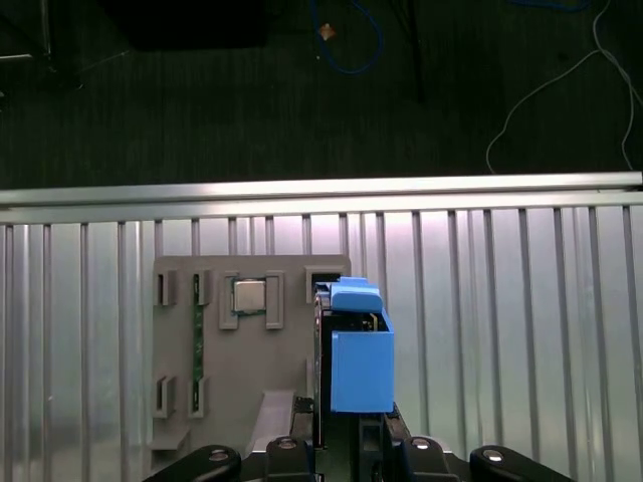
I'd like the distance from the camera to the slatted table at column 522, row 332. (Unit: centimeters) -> 43 centimeters
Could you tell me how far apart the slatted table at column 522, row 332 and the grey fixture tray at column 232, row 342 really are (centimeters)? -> 31 centimeters
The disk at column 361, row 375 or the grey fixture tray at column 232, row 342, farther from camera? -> The grey fixture tray
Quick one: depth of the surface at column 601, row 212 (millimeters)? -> 439 millimeters
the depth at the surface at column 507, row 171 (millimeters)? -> 1269 millimeters
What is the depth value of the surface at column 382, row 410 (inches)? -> 5 inches
